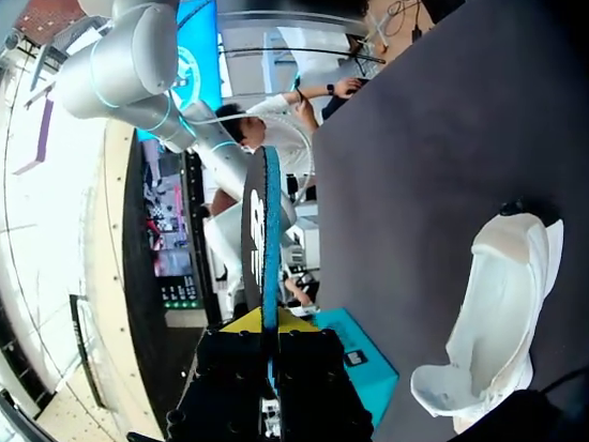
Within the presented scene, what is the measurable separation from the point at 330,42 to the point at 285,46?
807 mm

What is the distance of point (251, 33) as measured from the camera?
2.259m

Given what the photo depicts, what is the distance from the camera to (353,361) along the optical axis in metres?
0.457

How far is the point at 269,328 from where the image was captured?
90 mm

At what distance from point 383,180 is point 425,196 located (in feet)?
0.440

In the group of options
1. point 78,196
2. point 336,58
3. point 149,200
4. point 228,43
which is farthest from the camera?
point 149,200

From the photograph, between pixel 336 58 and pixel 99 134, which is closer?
pixel 336 58

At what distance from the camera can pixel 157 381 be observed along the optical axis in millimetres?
4705

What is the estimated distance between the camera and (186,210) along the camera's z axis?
6339 millimetres

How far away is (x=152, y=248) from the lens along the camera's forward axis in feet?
19.882

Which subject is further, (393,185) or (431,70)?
(393,185)

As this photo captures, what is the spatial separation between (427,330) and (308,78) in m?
2.241

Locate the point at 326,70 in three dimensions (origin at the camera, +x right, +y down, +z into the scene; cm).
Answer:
(33.4, -142.9, 179.8)

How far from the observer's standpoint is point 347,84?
1.022m

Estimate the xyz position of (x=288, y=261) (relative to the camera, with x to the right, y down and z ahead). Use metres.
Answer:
(-0.065, 0.470, 2.594)

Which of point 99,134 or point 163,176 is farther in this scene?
point 163,176

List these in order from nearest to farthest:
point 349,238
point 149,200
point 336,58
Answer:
point 349,238 → point 336,58 → point 149,200

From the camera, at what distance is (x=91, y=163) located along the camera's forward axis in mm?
3842

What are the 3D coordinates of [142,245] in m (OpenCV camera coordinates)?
(-4.494, 0.745, 5.647)

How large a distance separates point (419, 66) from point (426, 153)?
0.148m

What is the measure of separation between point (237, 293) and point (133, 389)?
6984 mm

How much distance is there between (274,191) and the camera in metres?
0.093

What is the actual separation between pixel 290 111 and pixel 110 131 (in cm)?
610.7
